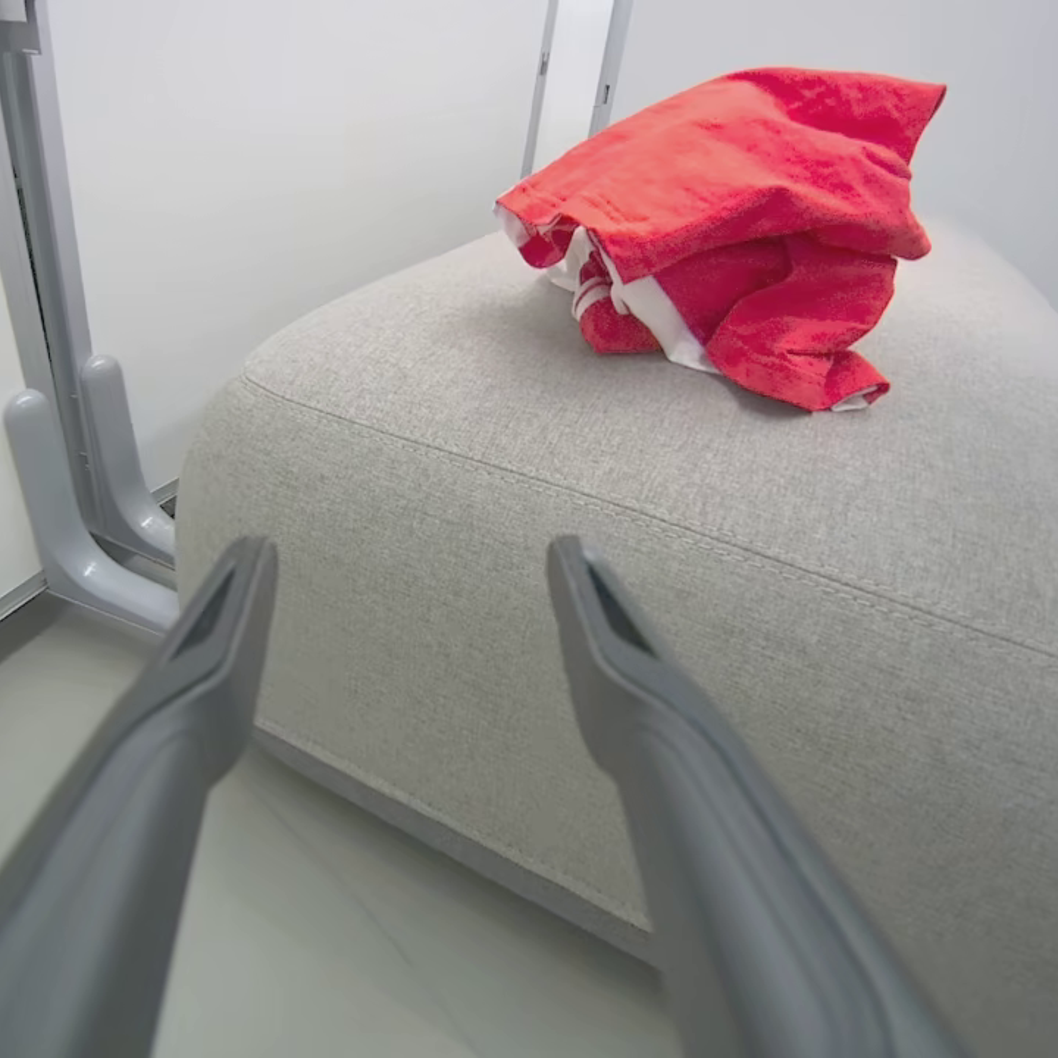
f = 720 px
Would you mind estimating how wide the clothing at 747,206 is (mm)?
203 mm.
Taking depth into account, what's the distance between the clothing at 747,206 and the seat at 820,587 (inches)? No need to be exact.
6 in.
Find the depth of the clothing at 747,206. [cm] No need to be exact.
31 cm.
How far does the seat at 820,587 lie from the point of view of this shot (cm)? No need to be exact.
28 cm.
